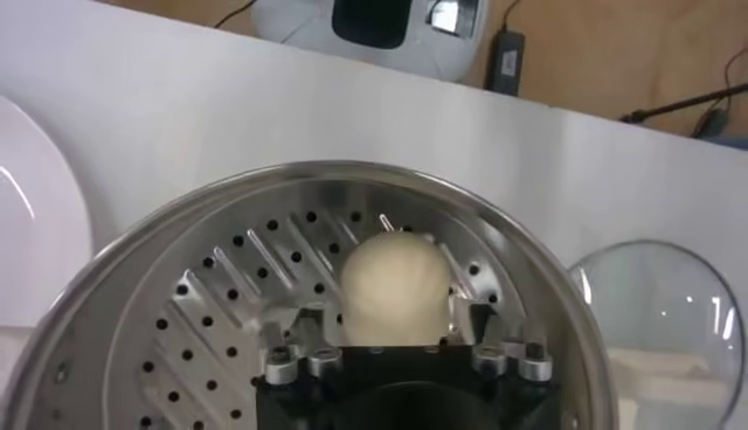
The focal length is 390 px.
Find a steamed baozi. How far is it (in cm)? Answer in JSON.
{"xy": [396, 286], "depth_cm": 22.6}
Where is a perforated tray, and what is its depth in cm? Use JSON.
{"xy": [223, 304], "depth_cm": 24.0}
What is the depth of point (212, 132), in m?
0.372
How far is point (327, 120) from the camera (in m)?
0.387
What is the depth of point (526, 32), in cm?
118.3
